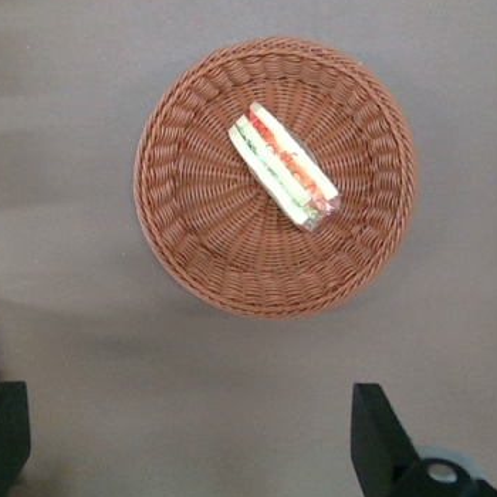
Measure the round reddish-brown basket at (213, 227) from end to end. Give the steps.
True size ≈ 29.2 cm
Edges: (175, 277), (375, 78)
Apparent size = √((375 − 175)² + (277 − 78)²) = 282 px
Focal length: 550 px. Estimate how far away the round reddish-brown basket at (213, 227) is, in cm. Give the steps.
Depth = focal length × true size / apparent size = 550 × 29.2 / 282 = 57.0 cm
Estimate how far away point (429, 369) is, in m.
0.66
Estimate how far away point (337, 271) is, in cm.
60.8
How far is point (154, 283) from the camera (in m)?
0.65
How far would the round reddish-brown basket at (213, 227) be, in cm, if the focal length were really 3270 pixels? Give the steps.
Depth = focal length × true size / apparent size = 3270 × 29.2 / 282 = 338.6 cm
